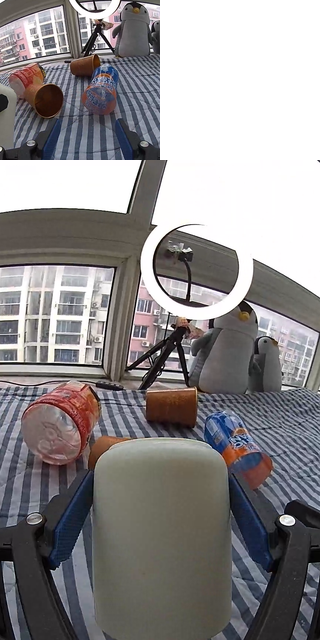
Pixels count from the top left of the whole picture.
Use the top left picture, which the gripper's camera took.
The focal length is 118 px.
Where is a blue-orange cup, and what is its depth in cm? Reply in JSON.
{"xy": [102, 91], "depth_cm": 20.1}
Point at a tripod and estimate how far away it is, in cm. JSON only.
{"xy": [98, 28], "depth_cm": 45.7}
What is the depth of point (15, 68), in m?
0.630
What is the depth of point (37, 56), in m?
0.658
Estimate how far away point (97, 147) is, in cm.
16.8
